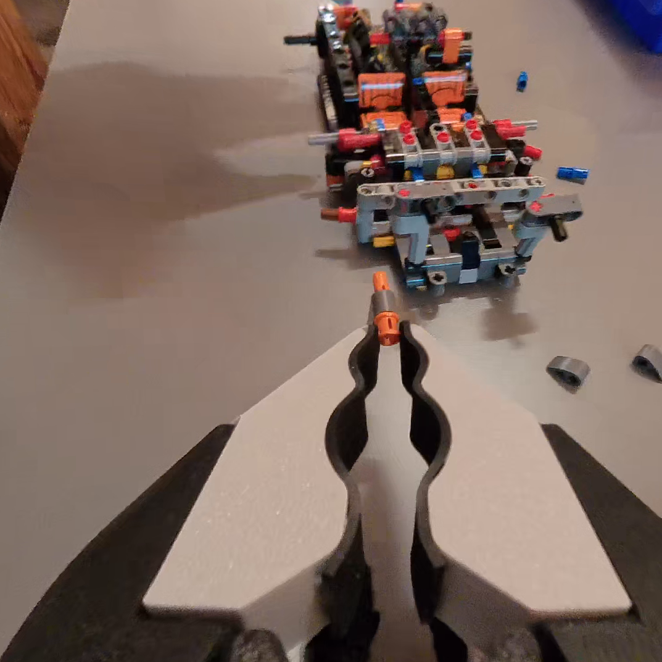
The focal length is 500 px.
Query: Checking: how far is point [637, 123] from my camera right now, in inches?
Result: Point [637, 123] sits about 11.4 in away.
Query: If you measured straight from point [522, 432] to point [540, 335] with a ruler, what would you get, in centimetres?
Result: That's roughly 13.1 cm.
